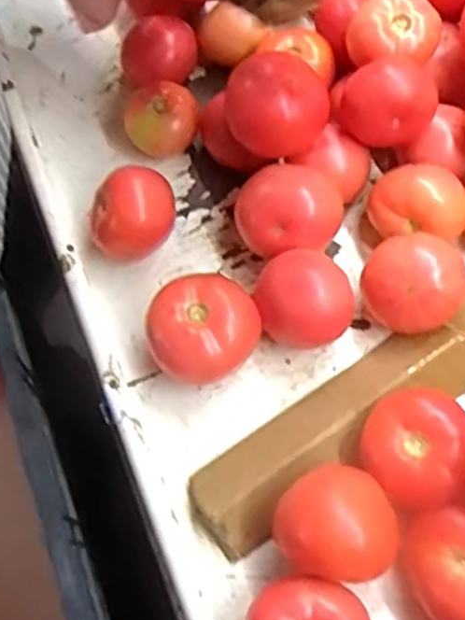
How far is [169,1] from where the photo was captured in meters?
0.769

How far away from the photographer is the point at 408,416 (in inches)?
20.63

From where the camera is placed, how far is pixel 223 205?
0.655 meters

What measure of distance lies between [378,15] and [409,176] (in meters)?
0.152

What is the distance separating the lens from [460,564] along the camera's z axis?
49.7 cm

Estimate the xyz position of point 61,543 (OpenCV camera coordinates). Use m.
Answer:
(-0.127, 0.170, 0.509)

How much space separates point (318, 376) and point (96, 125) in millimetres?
340

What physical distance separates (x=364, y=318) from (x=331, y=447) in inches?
4.93

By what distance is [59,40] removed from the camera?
2.363 feet

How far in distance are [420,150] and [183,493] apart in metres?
0.362

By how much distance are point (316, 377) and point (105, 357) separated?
18.0 centimetres

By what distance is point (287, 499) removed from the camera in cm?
50.4

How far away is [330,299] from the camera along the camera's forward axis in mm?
558

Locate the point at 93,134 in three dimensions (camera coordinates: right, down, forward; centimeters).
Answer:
(-14.4, -18.3, 68.6)

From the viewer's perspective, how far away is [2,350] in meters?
0.572

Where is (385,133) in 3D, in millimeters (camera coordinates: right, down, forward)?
(131, -154, 592)

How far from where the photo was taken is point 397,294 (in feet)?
1.819

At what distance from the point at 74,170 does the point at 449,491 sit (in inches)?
17.32
